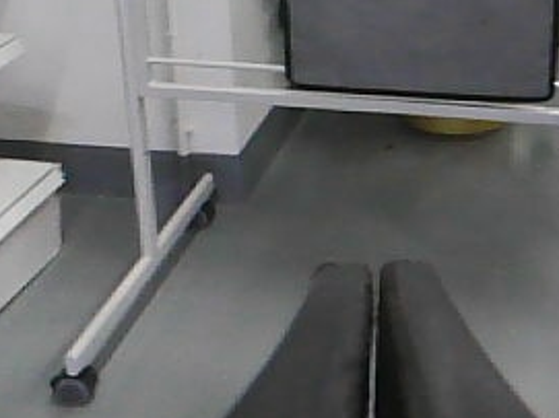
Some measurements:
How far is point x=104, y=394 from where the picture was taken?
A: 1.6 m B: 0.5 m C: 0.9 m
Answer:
A
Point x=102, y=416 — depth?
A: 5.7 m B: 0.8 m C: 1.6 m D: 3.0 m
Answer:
C
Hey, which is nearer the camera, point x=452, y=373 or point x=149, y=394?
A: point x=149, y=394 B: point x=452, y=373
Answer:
B
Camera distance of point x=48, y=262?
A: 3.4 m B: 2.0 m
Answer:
B
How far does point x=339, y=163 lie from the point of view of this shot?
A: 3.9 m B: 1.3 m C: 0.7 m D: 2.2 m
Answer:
D
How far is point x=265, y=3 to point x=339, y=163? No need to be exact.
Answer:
0.4 m.
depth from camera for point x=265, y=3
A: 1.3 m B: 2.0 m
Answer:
B
